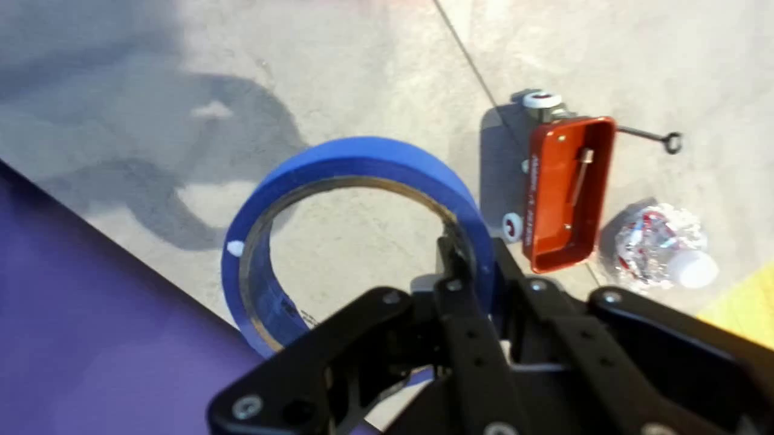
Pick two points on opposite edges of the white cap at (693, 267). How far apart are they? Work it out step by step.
Physical size ≈ 2.7 cm
Edge pixels: (693, 250), (693, 288)
Size in pixels = 288 − 250 = 38 px
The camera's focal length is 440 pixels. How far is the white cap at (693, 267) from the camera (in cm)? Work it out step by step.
Depth = focal length × physical size ÷ size in pixels = 440 × 2.7 ÷ 38 = 31.3 cm
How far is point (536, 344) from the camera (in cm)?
11.0
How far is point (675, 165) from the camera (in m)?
0.336
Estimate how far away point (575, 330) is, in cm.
10.0
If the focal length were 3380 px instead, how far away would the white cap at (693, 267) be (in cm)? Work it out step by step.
Depth = focal length × physical size ÷ size in pixels = 3380 × 2.7 ÷ 38 = 240.2 cm
